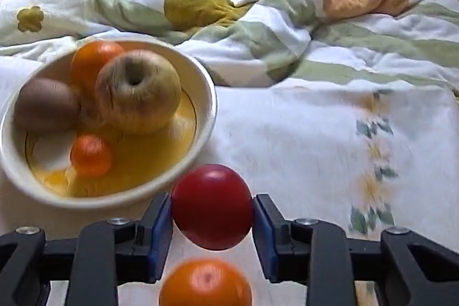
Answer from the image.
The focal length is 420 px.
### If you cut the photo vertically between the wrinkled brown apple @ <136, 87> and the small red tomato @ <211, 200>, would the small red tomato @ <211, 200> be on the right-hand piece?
Yes.

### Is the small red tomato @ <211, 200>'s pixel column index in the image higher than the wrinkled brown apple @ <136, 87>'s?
Yes.

